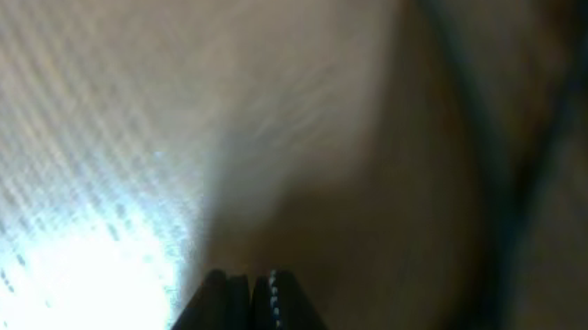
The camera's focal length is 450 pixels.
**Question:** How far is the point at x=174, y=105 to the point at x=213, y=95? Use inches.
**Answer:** 0.4 in

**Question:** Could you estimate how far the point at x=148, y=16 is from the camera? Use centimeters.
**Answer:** 10.8 cm

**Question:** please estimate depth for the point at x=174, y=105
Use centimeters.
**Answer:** 10.9 cm

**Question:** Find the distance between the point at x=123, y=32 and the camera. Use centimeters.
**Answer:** 10.7 cm

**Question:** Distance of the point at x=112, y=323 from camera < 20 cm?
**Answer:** Yes

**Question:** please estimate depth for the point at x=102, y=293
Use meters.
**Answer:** 0.107 m

